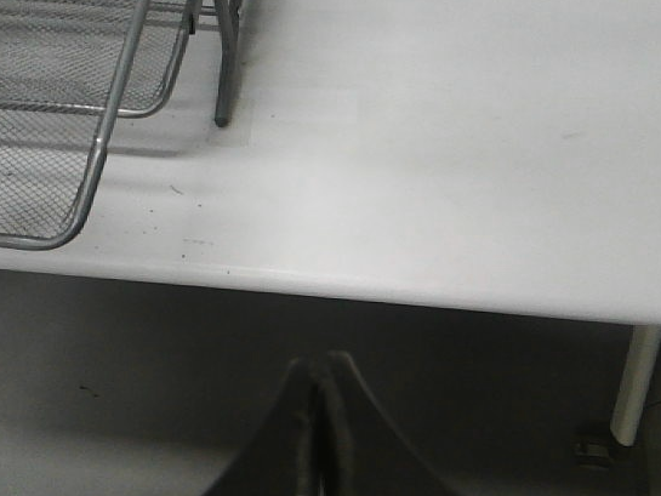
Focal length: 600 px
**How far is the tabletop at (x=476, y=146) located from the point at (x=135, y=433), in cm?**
About 90.2 centimeters apart.

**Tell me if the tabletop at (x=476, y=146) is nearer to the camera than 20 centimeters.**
no

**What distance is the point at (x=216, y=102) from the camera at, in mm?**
That's 432 millimeters.

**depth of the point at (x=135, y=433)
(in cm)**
Roughly 108.2 centimeters.

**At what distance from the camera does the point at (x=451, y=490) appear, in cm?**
It's about 7.0 centimeters away.

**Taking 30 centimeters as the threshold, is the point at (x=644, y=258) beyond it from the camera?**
yes

